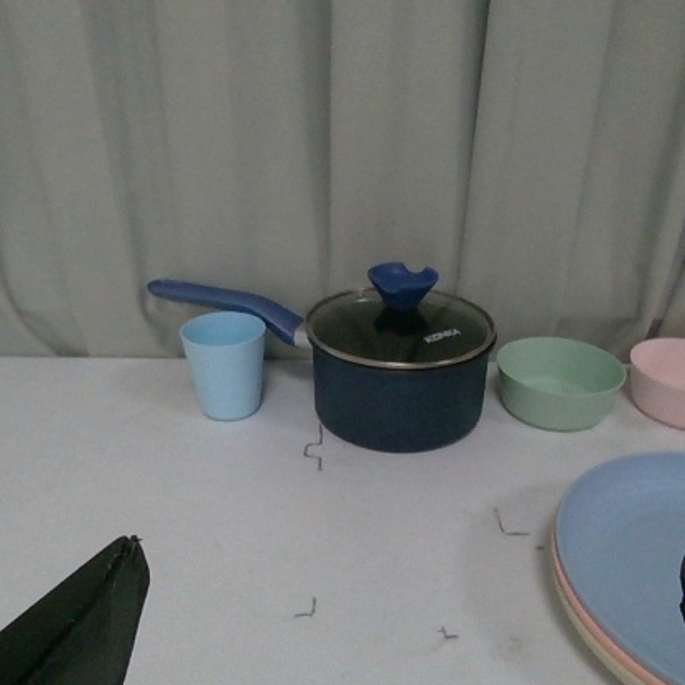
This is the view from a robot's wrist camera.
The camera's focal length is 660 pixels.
Tell me whether the blue plate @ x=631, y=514 sits left of the fingers.
=> no
Depth to the blue plate, please.
=> 48.7 centimetres
